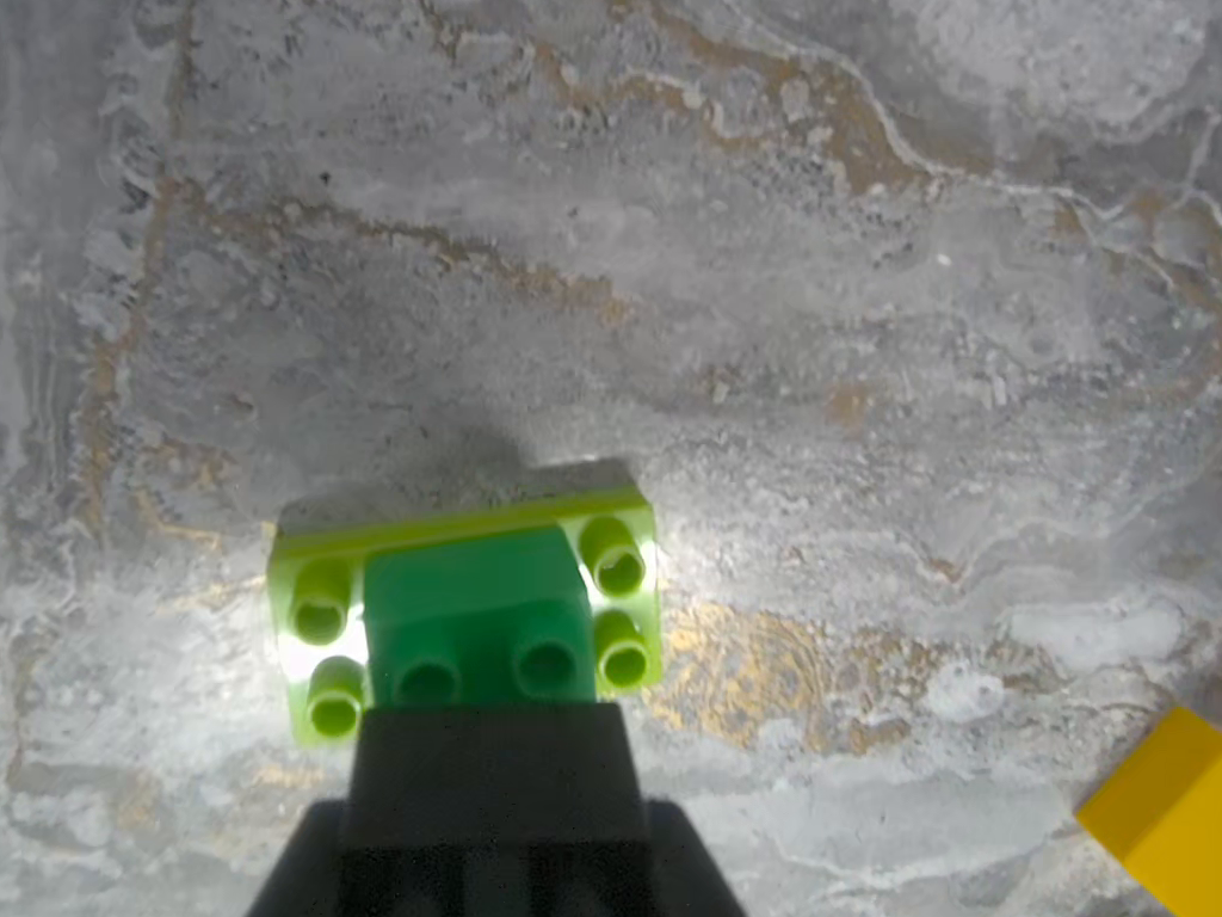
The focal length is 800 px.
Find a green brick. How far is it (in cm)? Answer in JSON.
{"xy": [458, 591], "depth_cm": 11.4}
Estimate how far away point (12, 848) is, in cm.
14.2
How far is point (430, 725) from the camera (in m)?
0.095
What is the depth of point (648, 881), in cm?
7.9
